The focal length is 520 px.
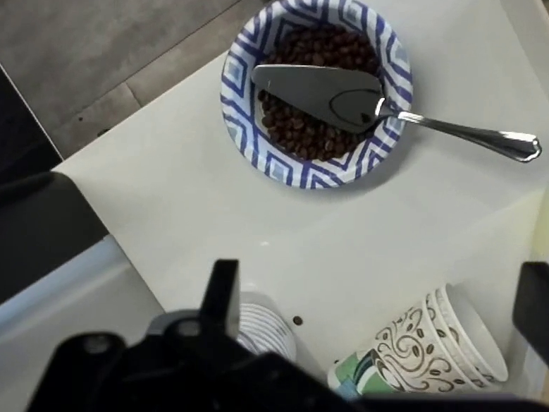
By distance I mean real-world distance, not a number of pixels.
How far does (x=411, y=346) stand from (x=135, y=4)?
46.94 inches

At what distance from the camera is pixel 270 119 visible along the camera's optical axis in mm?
440

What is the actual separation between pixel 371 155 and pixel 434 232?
0.324 feet

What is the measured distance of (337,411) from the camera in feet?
0.270

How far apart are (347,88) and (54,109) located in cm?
121.0

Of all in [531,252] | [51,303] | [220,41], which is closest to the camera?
[51,303]

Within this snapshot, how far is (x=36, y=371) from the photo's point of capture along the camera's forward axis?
1.147 ft

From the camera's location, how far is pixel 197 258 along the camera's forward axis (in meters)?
0.492

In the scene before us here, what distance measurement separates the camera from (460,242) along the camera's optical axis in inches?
17.82

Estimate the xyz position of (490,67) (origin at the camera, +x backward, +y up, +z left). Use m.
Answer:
(-0.416, 0.111, -0.173)

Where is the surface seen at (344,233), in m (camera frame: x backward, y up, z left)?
(-0.466, -0.025, -0.064)

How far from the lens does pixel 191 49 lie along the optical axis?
1.328m

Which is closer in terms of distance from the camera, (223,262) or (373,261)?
(223,262)

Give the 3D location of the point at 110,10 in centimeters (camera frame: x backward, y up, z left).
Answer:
(-133.3, 49.7, 41.7)

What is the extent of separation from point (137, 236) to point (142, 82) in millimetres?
964

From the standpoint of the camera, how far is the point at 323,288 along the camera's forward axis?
0.482 meters

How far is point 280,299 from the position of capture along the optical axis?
0.491m

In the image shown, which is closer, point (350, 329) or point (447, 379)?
point (447, 379)

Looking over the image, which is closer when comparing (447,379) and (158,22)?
(447,379)

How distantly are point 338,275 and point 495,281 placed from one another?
13.8cm

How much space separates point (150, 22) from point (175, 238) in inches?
39.26

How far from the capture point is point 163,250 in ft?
1.627

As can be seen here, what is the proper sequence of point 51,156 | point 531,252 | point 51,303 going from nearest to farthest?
point 51,303 < point 531,252 < point 51,156
